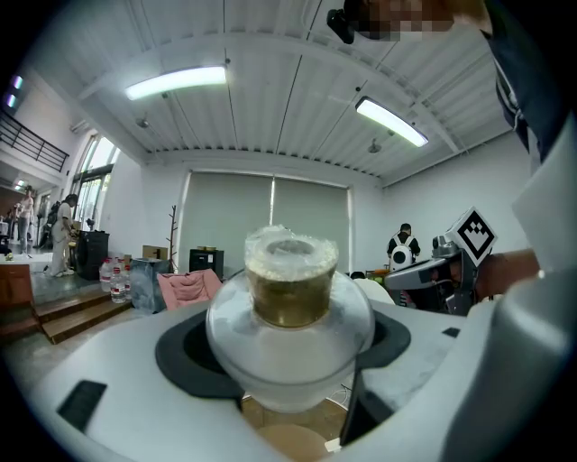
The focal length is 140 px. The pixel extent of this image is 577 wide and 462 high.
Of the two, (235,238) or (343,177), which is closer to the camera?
(235,238)

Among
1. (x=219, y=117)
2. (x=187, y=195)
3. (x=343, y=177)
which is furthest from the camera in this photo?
(x=343, y=177)

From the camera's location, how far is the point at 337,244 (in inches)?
113.53

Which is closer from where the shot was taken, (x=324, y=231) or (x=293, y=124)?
(x=293, y=124)

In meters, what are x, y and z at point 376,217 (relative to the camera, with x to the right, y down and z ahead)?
(2.157, -0.353, 2.992)

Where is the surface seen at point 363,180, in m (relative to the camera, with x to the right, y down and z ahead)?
(1.840, -1.232, 2.966)

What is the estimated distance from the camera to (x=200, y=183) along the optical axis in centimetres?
244.8

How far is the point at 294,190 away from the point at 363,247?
1992mm

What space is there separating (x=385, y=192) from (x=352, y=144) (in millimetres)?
1869

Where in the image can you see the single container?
(290,288)

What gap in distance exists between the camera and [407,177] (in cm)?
250.0

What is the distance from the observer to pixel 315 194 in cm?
290.6

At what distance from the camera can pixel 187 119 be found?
1.443m

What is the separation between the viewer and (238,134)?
195.1 cm

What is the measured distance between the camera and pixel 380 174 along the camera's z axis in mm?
2878

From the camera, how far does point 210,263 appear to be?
5.519 ft

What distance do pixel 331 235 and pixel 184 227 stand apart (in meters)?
3.019

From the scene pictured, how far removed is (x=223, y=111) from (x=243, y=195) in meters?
1.518
